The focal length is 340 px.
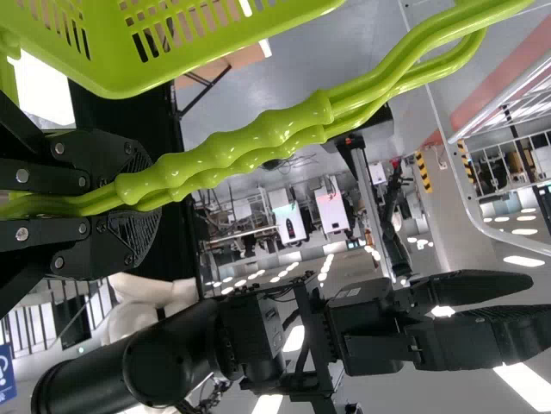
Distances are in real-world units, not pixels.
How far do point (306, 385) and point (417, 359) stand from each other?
11.2 centimetres

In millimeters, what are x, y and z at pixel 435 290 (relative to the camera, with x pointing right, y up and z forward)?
(132, -71, 277)

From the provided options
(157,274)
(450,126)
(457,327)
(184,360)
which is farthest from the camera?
(157,274)

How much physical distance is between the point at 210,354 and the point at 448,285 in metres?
0.216

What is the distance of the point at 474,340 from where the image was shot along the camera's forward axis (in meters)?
0.195

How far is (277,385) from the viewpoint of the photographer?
11.96 inches

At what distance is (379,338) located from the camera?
0.796ft

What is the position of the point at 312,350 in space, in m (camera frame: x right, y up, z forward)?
(0.032, -0.124, 0.285)

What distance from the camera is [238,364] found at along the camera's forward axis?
31.0 centimetres

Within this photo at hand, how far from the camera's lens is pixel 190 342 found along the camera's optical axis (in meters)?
0.299

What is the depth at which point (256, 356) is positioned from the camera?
12.02 inches

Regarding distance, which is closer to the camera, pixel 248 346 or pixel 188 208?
pixel 248 346

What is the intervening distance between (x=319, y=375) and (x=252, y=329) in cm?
7.0

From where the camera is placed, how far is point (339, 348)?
26.9cm

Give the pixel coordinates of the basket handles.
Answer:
(250, 142)

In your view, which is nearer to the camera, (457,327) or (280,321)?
(457,327)

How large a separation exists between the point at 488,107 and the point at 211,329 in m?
0.387

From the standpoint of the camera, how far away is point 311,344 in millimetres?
286
